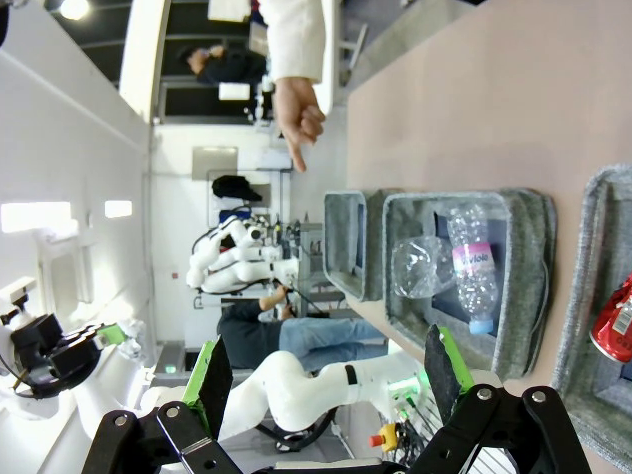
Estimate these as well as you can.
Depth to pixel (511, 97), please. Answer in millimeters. 399 mm
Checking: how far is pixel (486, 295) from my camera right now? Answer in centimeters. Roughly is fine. 42 cm
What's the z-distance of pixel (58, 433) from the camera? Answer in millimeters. 1866 mm
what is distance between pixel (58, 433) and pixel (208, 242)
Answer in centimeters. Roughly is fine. 185 cm
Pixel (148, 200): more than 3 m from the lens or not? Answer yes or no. yes
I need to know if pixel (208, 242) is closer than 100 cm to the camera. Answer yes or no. no
